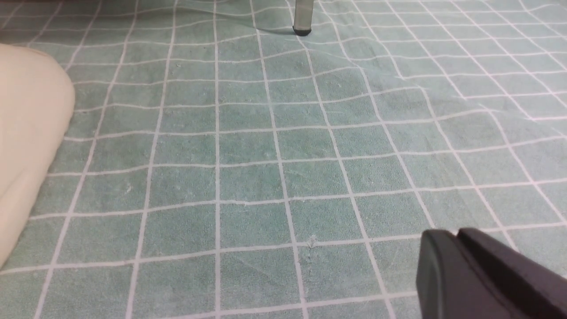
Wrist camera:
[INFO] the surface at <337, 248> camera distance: 258 mm
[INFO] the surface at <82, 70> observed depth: 392 mm
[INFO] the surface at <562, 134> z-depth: 351 mm
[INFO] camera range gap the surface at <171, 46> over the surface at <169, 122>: 89 mm
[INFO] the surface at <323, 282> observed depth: 240 mm
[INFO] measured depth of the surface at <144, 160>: 308 mm
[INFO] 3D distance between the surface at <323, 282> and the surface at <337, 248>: 26 mm
